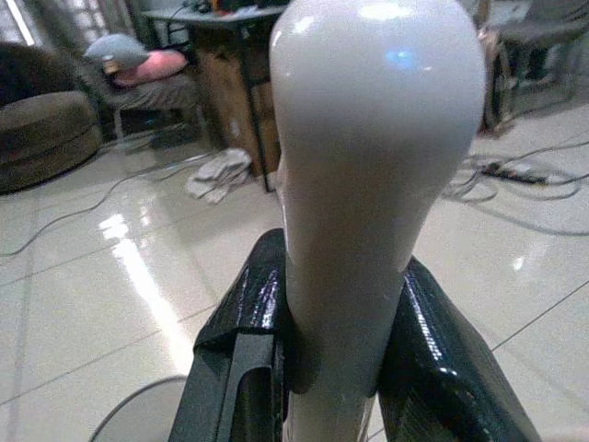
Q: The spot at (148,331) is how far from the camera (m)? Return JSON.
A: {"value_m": 1.013}
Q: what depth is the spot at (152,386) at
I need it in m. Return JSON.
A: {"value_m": 0.605}
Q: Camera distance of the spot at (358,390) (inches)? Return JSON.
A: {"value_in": 2.8}
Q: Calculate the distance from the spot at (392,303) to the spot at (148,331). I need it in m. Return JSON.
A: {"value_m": 1.080}
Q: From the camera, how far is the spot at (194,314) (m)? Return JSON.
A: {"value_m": 1.043}
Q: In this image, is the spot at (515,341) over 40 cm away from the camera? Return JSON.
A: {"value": true}
